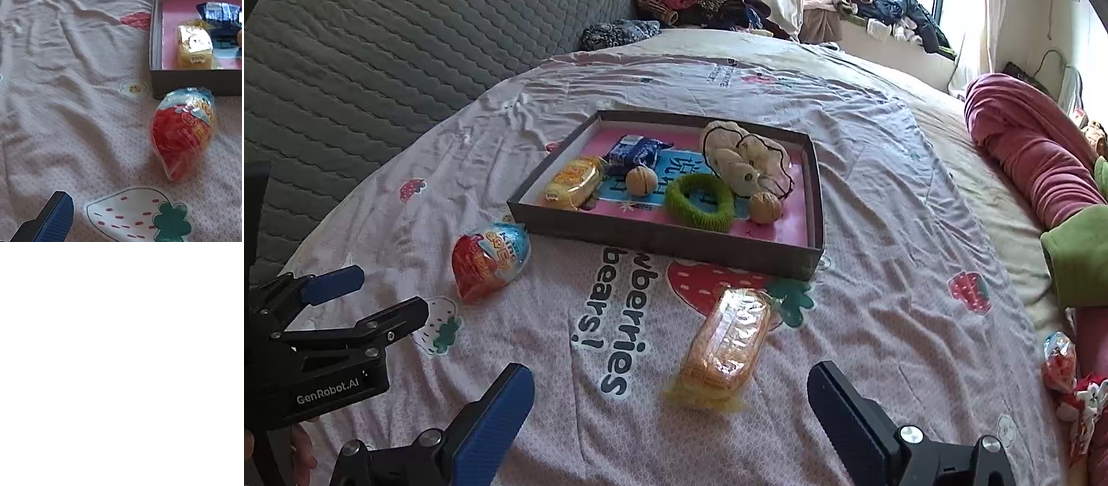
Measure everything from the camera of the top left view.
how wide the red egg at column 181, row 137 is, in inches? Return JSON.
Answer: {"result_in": 1.7}
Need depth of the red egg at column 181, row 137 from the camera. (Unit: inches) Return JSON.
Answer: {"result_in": 7.1}
